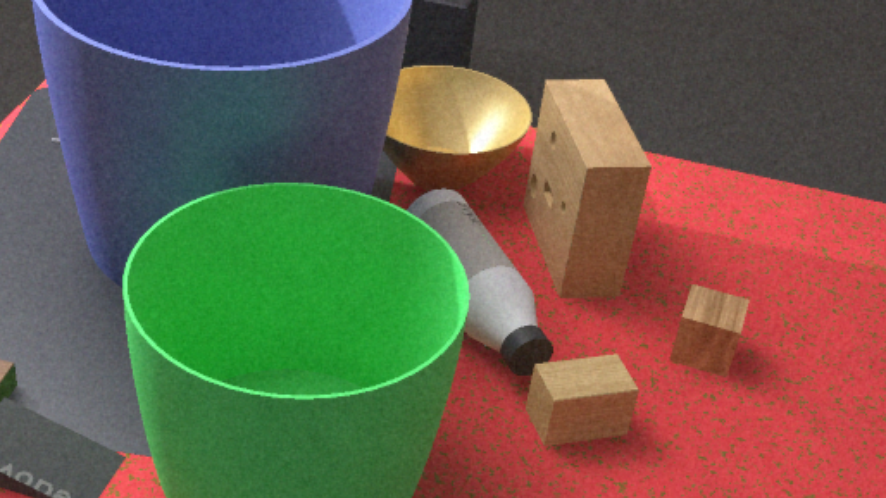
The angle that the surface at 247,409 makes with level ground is 89 degrees.
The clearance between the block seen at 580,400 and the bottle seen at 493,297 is 2 centimeters.
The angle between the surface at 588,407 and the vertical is 0 degrees.
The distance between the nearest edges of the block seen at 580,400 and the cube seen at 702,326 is 6 centimeters.
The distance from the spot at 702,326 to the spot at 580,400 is 12 centimeters.
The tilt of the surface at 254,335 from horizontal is 81 degrees.
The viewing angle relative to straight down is 54 degrees.
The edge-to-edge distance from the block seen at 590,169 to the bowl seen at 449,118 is 1 centimeter.
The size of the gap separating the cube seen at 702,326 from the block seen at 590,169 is 5 centimeters.
